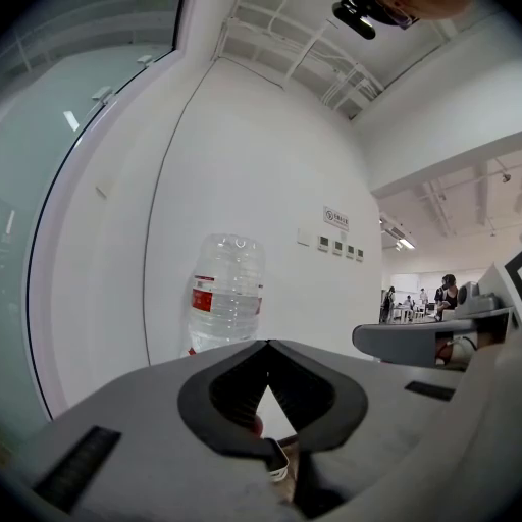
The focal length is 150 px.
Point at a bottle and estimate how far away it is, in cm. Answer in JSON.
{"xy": [226, 291], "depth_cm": 45.4}
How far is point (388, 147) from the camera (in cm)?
118.1
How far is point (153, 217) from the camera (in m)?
0.567
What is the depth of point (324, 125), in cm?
119.4
